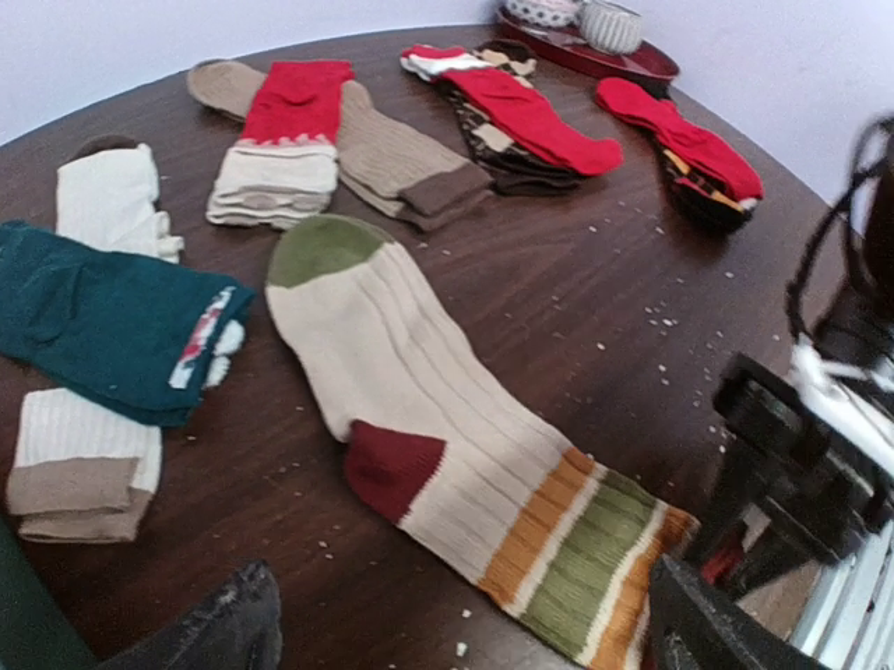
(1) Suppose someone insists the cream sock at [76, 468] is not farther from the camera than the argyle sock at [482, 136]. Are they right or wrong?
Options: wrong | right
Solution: right
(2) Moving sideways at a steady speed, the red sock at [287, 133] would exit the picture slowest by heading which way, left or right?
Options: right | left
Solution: right
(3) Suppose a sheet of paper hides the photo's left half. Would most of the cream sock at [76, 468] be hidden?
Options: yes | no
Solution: yes
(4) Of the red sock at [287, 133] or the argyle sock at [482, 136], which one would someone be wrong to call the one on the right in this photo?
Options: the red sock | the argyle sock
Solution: the red sock
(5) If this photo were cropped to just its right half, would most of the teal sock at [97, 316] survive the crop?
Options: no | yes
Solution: no
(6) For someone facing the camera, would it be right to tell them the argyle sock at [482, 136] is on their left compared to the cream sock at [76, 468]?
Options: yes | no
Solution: yes
